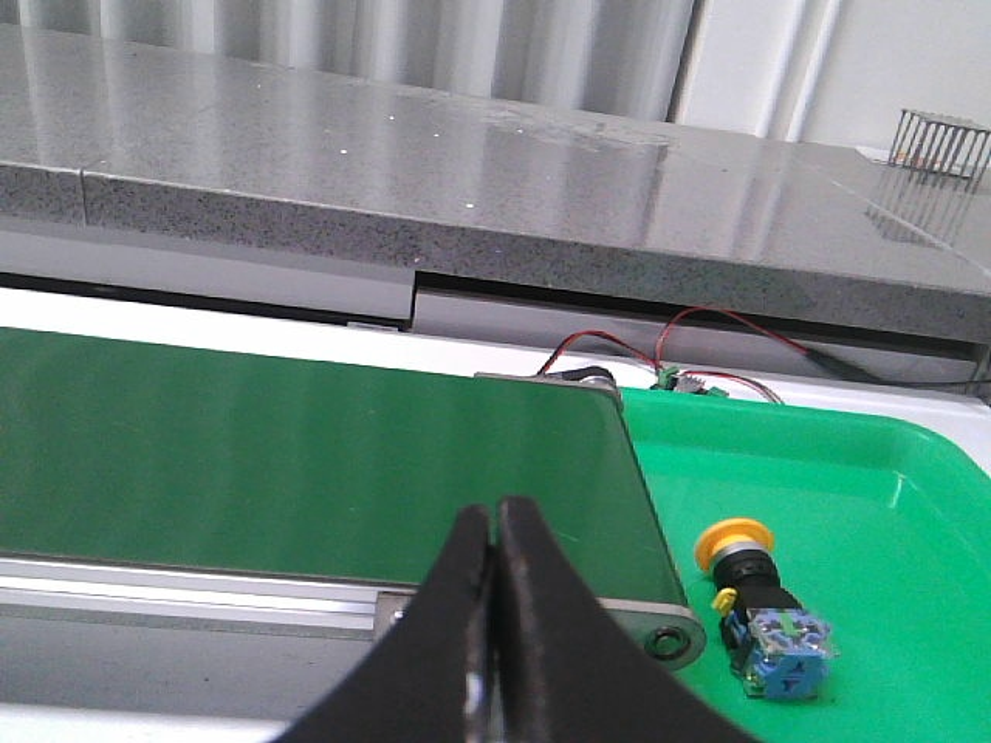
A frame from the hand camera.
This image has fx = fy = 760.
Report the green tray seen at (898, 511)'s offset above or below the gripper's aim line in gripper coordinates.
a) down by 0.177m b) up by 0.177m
a
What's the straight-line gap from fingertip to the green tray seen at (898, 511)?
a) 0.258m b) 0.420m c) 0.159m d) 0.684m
b
